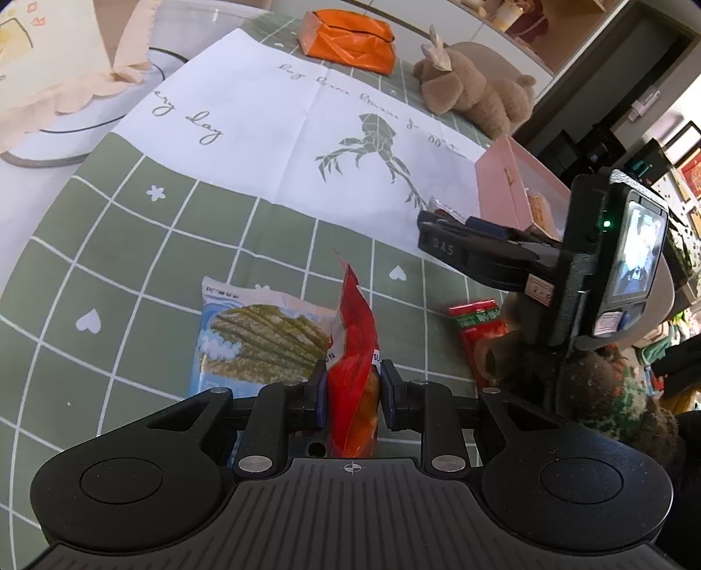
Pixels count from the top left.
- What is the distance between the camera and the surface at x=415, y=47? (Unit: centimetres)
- About 102.5 cm from the camera.
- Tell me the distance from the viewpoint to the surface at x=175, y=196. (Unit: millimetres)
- About 196 mm from the camera.
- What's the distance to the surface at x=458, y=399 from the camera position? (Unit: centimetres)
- Close to 9.5 cm.
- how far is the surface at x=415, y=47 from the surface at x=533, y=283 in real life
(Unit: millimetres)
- It's about 1305 mm.
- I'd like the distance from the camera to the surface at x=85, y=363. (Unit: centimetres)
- Its depth is about 12.7 cm.
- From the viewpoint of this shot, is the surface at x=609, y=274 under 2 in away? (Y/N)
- N
